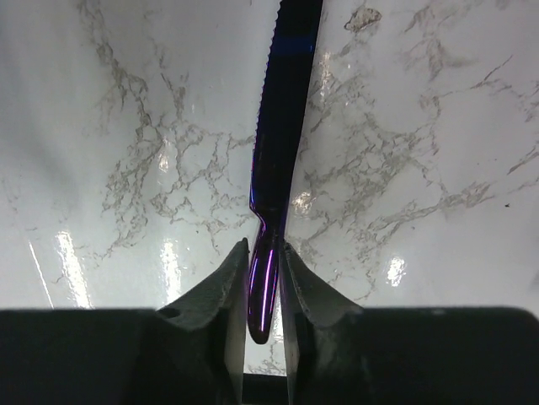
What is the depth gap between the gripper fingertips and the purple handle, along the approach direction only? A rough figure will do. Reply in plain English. Along where the gripper points, the separation between its tips and the purple handle is 1 centimeter.
